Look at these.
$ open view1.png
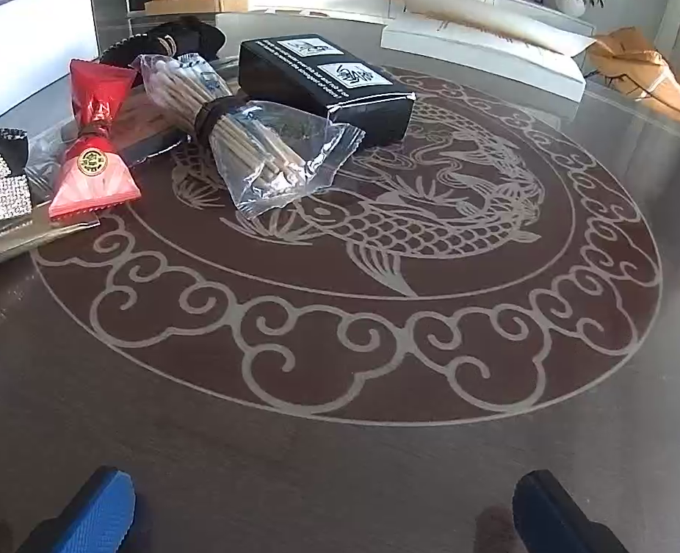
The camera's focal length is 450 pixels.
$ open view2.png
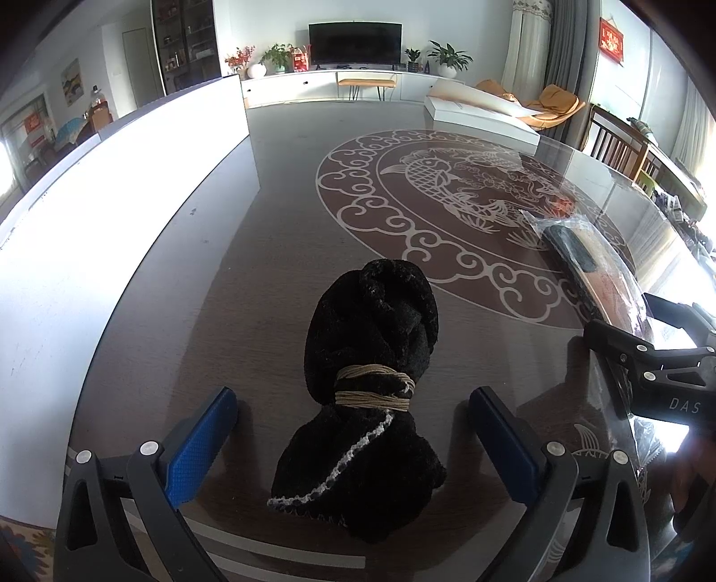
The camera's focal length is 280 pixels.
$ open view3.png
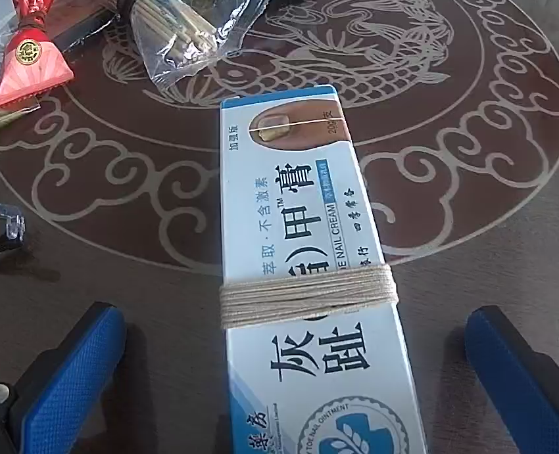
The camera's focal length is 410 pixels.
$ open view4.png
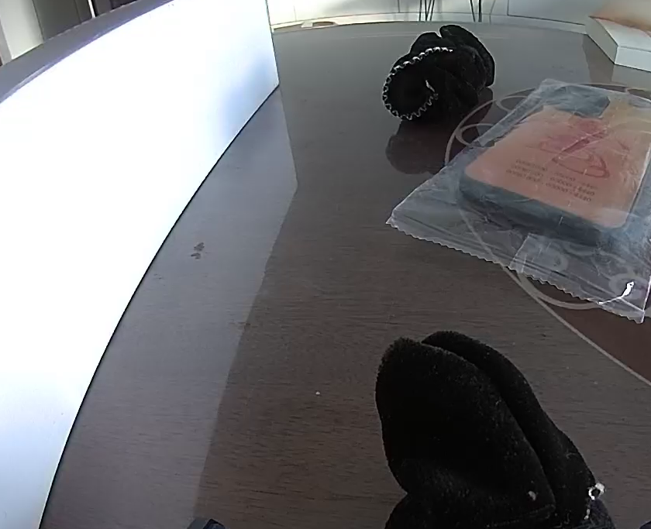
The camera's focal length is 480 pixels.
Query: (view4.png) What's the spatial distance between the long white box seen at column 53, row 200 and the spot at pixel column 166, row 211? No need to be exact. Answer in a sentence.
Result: The spot at pixel column 166, row 211 lies at a distance from the long white box seen at column 53, row 200 of about 78 mm.
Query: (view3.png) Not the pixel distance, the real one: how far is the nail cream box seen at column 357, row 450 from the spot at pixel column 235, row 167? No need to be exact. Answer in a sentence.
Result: As the crow flies, the nail cream box seen at column 357, row 450 to the spot at pixel column 235, row 167 is 80 mm.
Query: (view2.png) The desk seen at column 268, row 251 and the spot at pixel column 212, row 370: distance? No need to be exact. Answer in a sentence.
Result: The segment joining the desk seen at column 268, row 251 and the spot at pixel column 212, row 370 has a length of 85 mm.
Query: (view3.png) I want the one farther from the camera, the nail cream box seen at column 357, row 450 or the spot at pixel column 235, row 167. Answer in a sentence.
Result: For the nail cream box seen at column 357, row 450 versus the spot at pixel column 235, row 167, the deeper object is the spot at pixel column 235, row 167.
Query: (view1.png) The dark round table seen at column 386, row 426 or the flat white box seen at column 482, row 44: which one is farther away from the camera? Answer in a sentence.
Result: Of the dark round table seen at column 386, row 426 and the flat white box seen at column 482, row 44, the more remote from the camera is the flat white box.
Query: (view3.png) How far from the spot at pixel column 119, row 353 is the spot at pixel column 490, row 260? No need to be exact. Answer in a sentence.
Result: From the spot at pixel column 490, row 260 to the spot at pixel column 119, row 353 it is 122 mm.
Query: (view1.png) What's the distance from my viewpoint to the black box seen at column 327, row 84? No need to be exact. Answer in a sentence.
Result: The scene depth at the black box seen at column 327, row 84 is 222 mm.
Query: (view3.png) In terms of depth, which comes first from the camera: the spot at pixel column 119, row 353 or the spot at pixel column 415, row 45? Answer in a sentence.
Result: Between the spot at pixel column 119, row 353 and the spot at pixel column 415, row 45, the one more in the foreground is the spot at pixel column 119, row 353.
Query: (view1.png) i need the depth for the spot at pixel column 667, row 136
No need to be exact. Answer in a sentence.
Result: The spot at pixel column 667, row 136 is at a depth of 369 mm.
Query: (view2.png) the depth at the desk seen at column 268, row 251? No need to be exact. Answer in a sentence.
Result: The distance from the camera to the desk seen at column 268, row 251 comes out to 170 mm.
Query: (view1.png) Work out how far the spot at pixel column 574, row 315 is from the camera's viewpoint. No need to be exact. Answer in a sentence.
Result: Looking through the camera, the spot at pixel column 574, row 315 is about 166 mm away.
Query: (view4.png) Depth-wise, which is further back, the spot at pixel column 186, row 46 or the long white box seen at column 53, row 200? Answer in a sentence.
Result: Out of the spot at pixel column 186, row 46 and the long white box seen at column 53, row 200, the one further from the camera is the spot at pixel column 186, row 46.
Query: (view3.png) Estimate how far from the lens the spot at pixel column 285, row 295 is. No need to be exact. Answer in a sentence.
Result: The spot at pixel column 285, row 295 lies at roughly 92 mm from the camera.
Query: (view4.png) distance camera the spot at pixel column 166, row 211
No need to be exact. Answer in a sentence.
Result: Measured from the camera, the spot at pixel column 166, row 211 is 222 mm away.
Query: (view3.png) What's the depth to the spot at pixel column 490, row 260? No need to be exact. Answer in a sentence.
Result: Seen from the camera, the spot at pixel column 490, row 260 lies at a depth of 125 mm.
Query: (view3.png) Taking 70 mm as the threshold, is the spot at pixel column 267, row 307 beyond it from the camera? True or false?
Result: True
